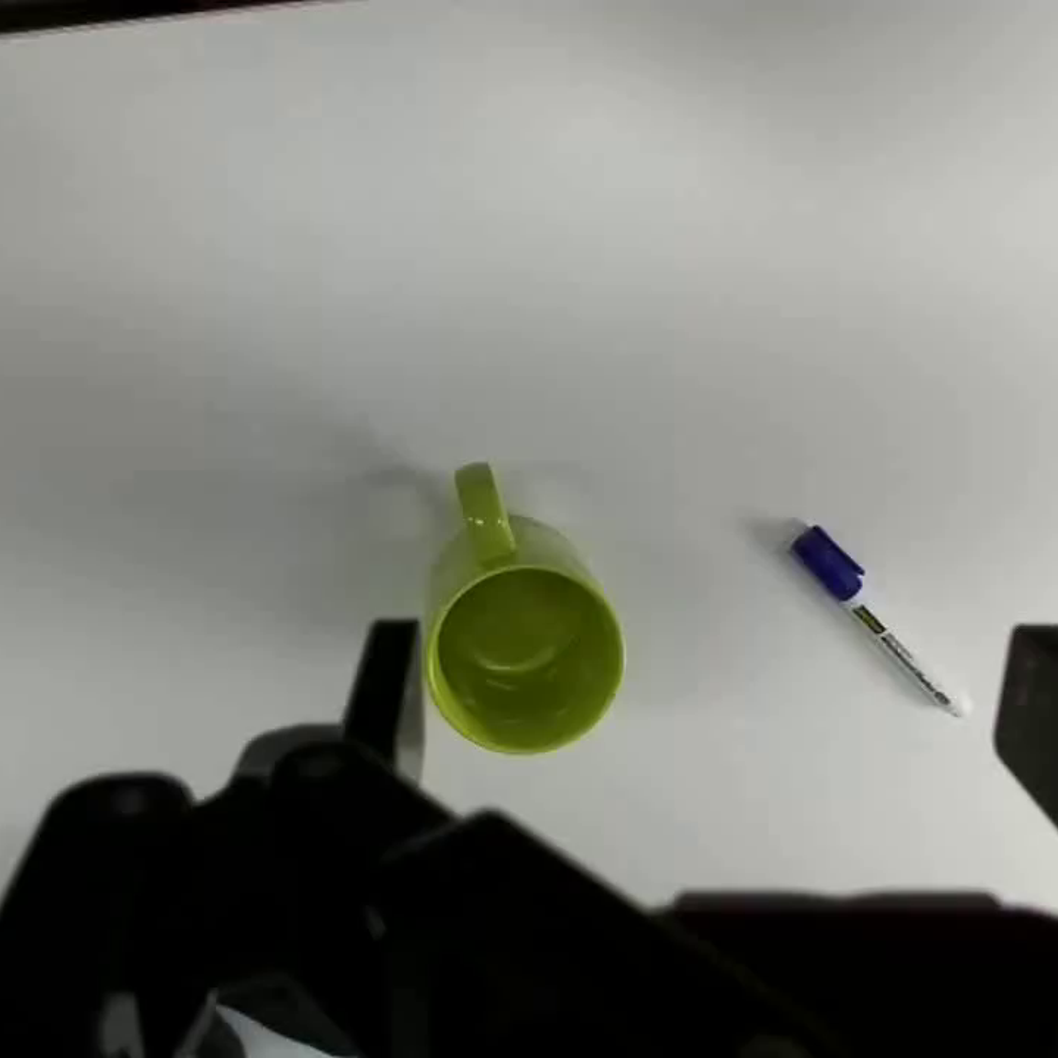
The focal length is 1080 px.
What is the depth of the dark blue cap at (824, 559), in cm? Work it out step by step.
Physical size ≈ 4.0 cm
Edge pixels: (800, 535), (856, 591)
Size in the image = sqrt((856 - 800)^2 + (591 - 535)^2) = 79 px
Depth = focal length * physical size / size in the image = 1080 * 4.0 / 79 = 54.7 cm
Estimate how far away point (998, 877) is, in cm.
60.7
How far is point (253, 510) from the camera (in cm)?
52.4
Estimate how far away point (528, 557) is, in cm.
45.5
